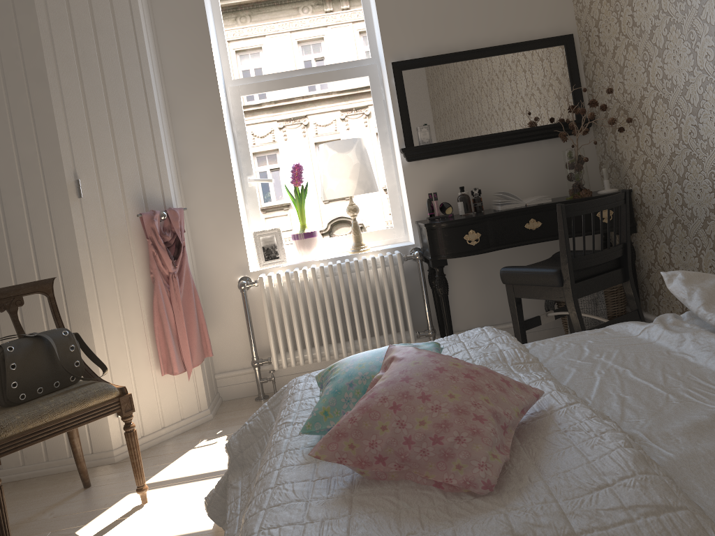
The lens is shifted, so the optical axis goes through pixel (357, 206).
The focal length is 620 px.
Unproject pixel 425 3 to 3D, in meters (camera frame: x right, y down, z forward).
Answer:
(0.39, -1.16, 3.51)

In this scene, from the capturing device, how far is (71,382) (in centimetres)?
236

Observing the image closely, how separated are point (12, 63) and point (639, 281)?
3.29 meters

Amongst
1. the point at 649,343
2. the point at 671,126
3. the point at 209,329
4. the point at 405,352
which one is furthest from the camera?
the point at 209,329

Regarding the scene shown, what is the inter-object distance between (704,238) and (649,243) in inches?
18.7

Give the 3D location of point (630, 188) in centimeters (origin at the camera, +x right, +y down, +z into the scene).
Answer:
(143, -9, 322)

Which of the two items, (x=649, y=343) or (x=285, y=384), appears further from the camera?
(x=285, y=384)

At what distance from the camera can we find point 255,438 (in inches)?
72.9

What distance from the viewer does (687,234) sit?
2.77m

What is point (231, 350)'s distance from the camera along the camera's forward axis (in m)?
3.49

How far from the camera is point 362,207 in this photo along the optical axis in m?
3.76

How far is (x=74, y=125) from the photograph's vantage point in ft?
9.38

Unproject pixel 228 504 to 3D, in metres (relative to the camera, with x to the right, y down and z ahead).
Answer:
(-0.35, 0.82, 1.69)

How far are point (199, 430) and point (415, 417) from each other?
7.38 feet

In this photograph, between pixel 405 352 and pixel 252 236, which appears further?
pixel 252 236

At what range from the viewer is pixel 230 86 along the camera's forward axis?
371 centimetres

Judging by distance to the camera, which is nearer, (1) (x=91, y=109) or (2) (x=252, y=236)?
(1) (x=91, y=109)

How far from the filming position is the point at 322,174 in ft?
11.5

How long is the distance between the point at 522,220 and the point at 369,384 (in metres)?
1.98

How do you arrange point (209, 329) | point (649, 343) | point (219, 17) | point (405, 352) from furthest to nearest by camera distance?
point (219, 17)
point (209, 329)
point (649, 343)
point (405, 352)

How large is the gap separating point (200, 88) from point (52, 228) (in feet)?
3.69

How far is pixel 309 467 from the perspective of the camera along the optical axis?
1.24m

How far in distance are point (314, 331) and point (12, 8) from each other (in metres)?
2.14
